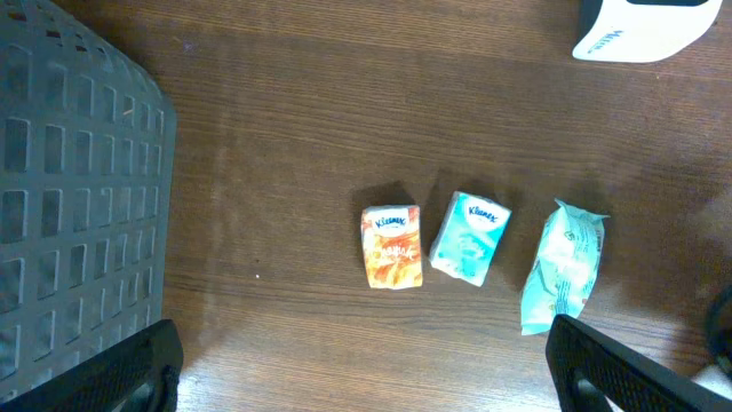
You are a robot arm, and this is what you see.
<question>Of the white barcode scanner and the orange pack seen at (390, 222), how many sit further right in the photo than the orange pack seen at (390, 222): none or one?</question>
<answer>one</answer>
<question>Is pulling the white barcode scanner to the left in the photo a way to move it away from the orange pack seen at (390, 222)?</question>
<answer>no</answer>
